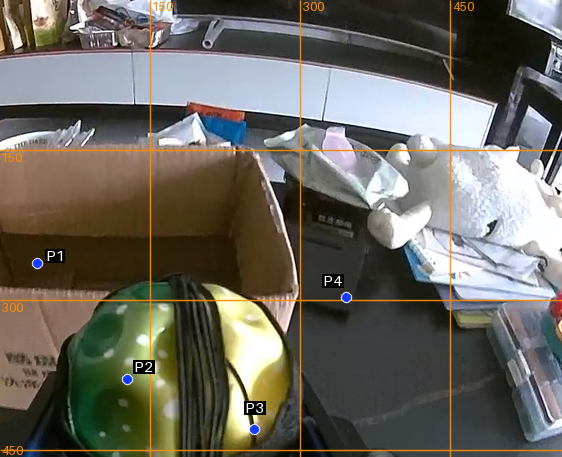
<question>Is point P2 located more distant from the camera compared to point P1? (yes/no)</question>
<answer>no</answer>
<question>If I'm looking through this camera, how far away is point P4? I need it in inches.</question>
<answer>15.7 inches</answer>
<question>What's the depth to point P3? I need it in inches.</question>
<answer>3.0 inches</answer>
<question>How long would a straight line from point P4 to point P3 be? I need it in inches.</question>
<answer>13.0 inches</answer>
